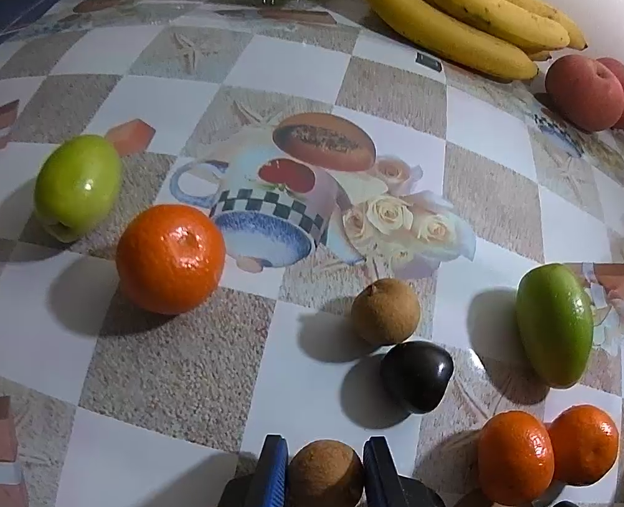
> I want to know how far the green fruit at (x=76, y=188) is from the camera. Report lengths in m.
0.129
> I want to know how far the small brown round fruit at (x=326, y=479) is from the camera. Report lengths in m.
0.099
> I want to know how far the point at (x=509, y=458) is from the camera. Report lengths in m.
0.105
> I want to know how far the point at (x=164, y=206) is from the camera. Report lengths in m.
0.129
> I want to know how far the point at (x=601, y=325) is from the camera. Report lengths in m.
0.175
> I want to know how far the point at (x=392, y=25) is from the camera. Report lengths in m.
0.266
